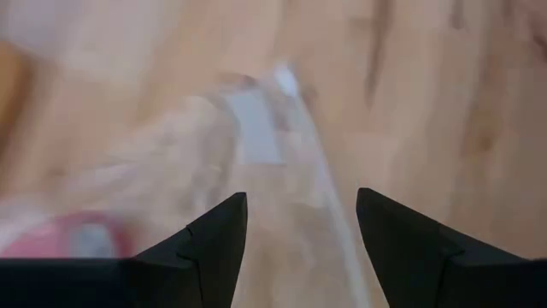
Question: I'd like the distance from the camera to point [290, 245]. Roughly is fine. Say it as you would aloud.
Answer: six inches

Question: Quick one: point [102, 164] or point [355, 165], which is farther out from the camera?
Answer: point [102, 164]

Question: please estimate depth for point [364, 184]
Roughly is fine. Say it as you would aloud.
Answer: six inches

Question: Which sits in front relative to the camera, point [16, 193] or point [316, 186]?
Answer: point [316, 186]

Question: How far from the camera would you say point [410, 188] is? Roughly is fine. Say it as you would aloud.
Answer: six inches

